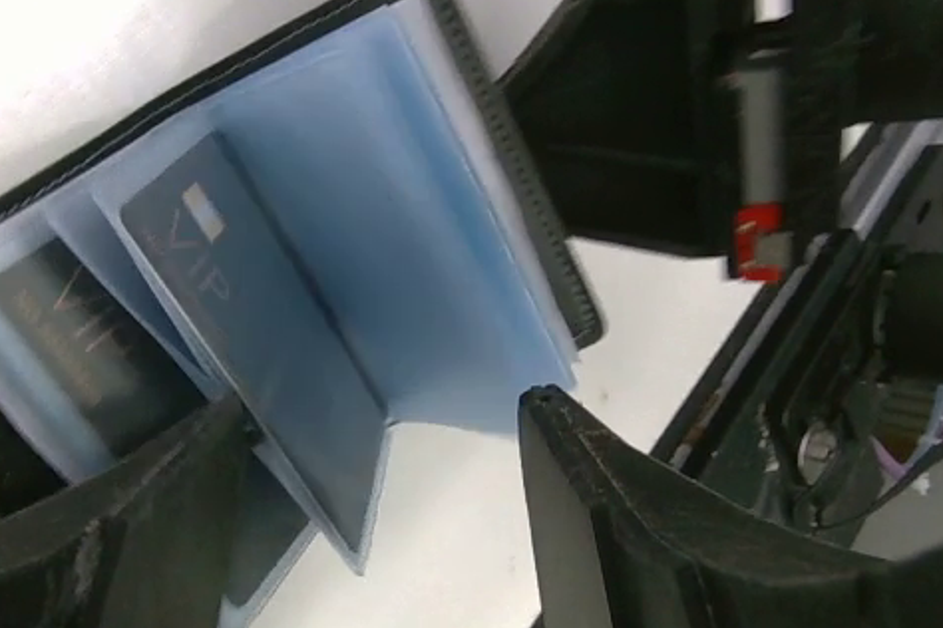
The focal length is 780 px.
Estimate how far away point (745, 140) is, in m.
0.145
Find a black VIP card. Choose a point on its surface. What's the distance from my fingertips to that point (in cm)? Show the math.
Where the fingertips would meet: at (391, 404), depth ≈ 14.9 cm
Black VIP card: at (108, 364), depth ≈ 13.6 cm
Forward = object depth − fingertip depth = 13.6 − 14.9 = -1.3 cm
Right of the fingertips ≈ -4.9 cm
Down from the fingertips ≈ -0.8 cm
Straight-line distance = √(forward² + right² + down²) = √((-1.3)² + (-4.9)² + (-0.8)²) = 5.1 cm
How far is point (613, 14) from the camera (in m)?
0.154
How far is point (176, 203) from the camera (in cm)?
14.0
